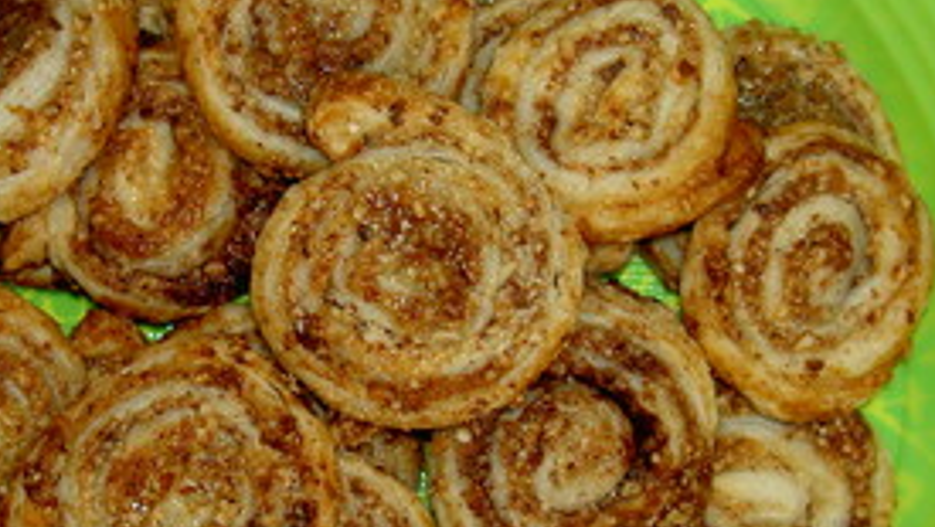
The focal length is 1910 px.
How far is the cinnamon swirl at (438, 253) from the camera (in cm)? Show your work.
Opposite edges: (479, 115), (354, 420)
Actual size ~ 6.0 cm
Size in pixels = sqrt((479 - 354)**2 + (420 - 115)**2) = 330 px
Distance = focal length * actual size / size in pixels = 1910 * 6.0 / 330 = 34.7 cm
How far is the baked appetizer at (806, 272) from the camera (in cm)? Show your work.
Opposite edges: (806, 126), (806, 420)
Actual size ~ 5.6 cm
Size in pixels = 420 - 126 = 294 px
Distance = focal length * actual size / size in pixels = 1910 * 5.6 / 294 = 36.4 cm
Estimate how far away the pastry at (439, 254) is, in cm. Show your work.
Opposite edges: (476, 114), (349, 418)
Actual size ~ 6.0 cm
Size in pixels = sqrt((476 - 349)**2 + (418 - 114)**2) = 329 px
Distance = focal length * actual size / size in pixels = 1910 * 6.0 / 329 = 34.8 cm
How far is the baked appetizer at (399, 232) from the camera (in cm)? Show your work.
Opposite edges: (479, 115), (355, 420)
Actual size ~ 6.0 cm
Size in pixels = sqrt((479 - 355)**2 + (420 - 115)**2) = 329 px
Distance = focal length * actual size / size in pixels = 1910 * 6.0 / 329 = 34.8 cm
